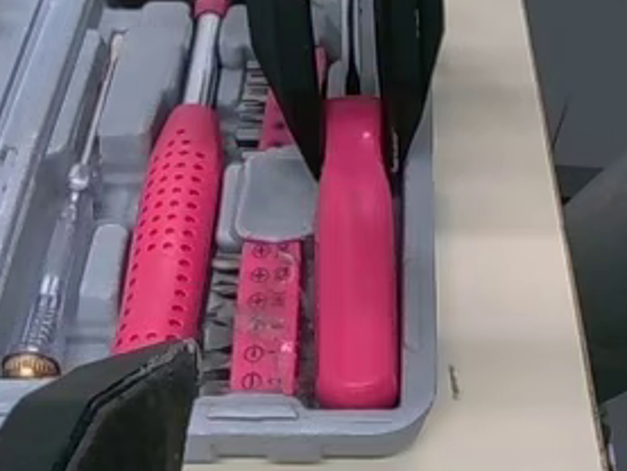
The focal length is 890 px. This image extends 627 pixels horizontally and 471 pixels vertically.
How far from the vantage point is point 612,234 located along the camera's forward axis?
0.415 m

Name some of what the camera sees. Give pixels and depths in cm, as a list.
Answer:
- grey plastic tool case [315, 426]: 21.1 cm

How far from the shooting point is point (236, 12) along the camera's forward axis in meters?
0.305

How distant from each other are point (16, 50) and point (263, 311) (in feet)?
0.422

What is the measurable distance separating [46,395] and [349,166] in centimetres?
17.3

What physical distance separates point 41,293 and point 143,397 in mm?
171

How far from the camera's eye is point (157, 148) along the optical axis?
27.2 cm

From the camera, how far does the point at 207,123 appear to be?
0.275 meters

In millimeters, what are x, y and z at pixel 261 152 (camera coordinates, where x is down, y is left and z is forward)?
(-24, 14, 266)

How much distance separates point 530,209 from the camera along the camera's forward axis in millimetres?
268

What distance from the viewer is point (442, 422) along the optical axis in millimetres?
227

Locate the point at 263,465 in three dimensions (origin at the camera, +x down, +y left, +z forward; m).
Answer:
(0.057, 0.012, 0.222)

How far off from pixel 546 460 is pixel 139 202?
0.448ft

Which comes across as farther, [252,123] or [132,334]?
[252,123]

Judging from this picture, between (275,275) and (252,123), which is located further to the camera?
(252,123)

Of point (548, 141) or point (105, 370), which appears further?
point (548, 141)

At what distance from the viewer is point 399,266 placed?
245 millimetres

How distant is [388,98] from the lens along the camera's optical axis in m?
0.256
